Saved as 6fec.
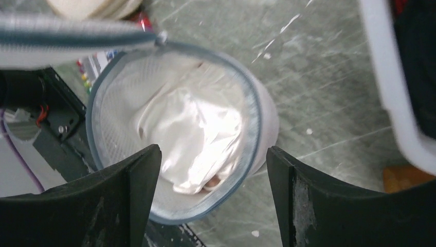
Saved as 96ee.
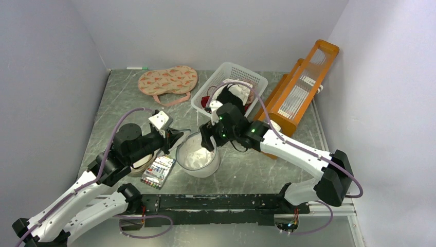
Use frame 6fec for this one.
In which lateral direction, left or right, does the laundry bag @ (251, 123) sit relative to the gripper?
Right

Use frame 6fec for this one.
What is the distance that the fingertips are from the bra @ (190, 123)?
9.7 centimeters

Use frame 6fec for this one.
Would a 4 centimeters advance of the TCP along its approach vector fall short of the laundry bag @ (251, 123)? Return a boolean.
False

